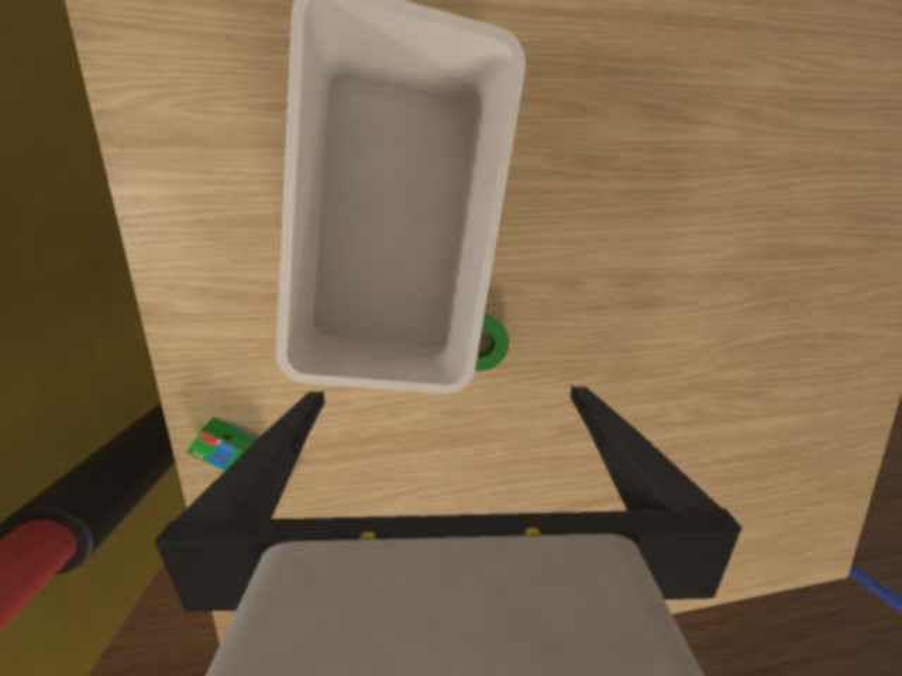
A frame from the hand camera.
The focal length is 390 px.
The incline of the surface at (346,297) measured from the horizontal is 0°.
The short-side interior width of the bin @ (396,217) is 14.6 centimetres.
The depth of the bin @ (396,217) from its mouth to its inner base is 12.7 centimetres.
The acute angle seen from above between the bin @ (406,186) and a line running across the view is 82°.
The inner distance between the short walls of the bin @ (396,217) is 26.2 centimetres.
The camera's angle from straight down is 18°.
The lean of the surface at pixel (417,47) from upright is 0°.
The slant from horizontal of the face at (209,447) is 0°.
